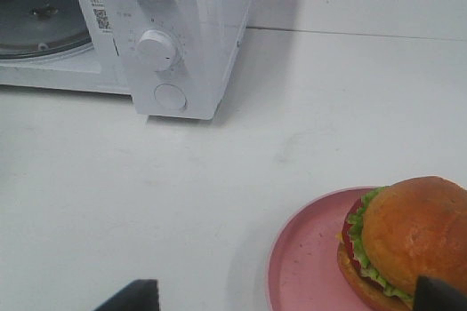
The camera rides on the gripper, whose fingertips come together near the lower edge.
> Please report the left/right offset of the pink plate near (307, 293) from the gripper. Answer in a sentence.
For the fingers to line up with the pink plate near (307, 293), the hand should shift 2.5 cm right.
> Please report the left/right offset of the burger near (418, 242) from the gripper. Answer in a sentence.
For the fingers to line up with the burger near (418, 242), the hand should shift 9.9 cm right.
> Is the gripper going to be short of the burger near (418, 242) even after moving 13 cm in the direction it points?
Yep.
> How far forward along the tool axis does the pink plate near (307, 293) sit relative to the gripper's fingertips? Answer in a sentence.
The pink plate near (307, 293) lies ahead of the gripper tips, along the gripper axis, by 22.6 cm.
